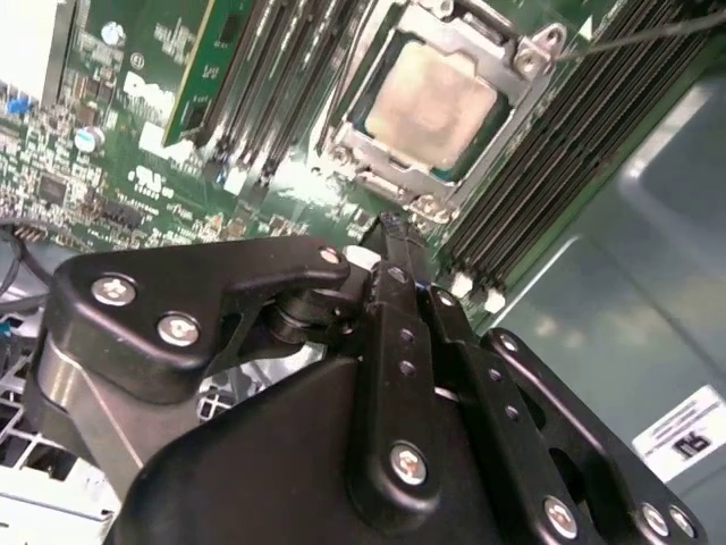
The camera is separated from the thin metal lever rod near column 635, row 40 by 6.6 inches.
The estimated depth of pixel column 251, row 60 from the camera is 6.8 inches.
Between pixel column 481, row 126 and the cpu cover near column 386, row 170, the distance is 1.7 inches.
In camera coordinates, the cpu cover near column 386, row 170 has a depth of 7.7 inches.
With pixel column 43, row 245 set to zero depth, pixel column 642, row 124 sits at -1.5 inches.
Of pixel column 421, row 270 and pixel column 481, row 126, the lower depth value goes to pixel column 421, row 270.
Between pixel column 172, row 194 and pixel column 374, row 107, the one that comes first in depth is pixel column 374, row 107.
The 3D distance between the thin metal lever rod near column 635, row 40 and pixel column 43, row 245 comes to 11.2 inches.
